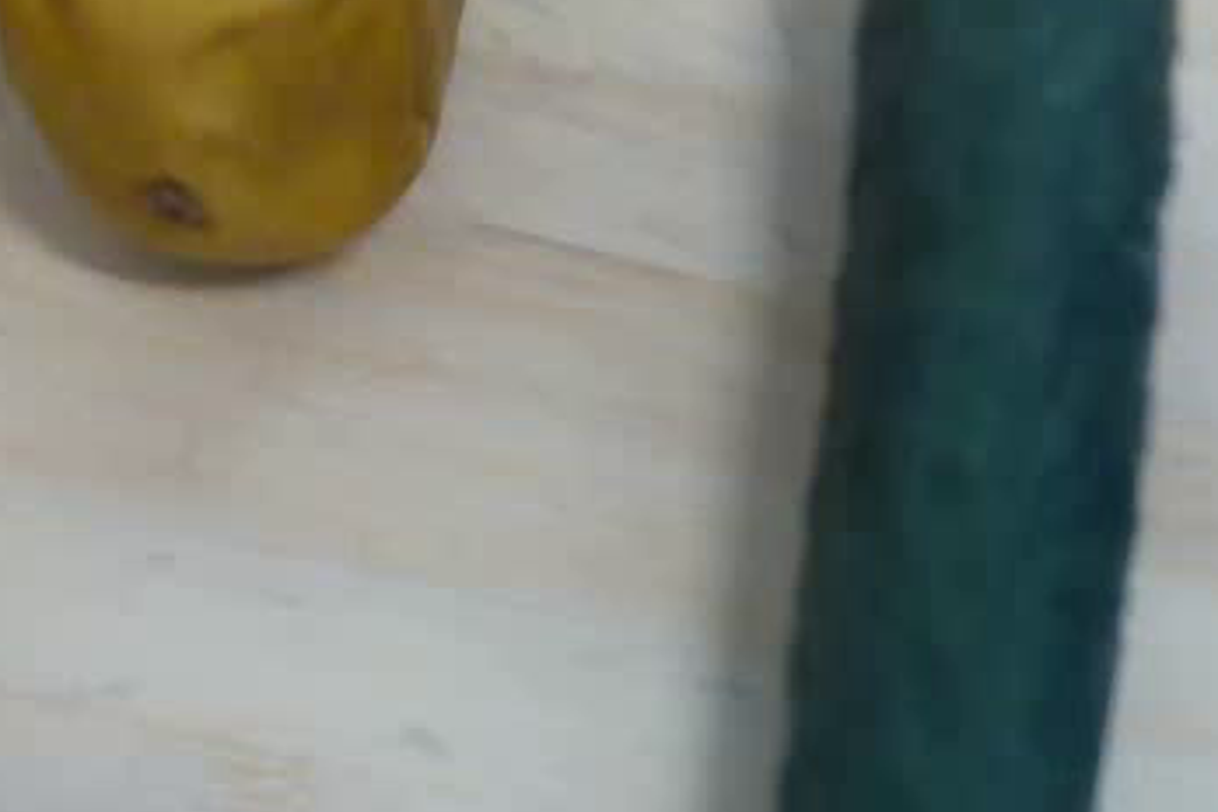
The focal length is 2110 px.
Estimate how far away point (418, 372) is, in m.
0.261
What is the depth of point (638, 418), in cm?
26.5
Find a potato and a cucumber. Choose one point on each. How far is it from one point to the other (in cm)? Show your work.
Potato: pixel (229, 33), depth ≈ 21.7 cm
Cucumber: pixel (992, 561), depth ≈ 22.8 cm
Difference across the image ≈ 9.5 cm
Depth difference = 22.8 - 21.7 = 1.1 cm
Distance = sqrt(difference across the image^2 + depth difference^2) = sqrt(9.5^2 + 1.1^2) = 9.6 cm
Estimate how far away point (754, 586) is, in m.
0.261
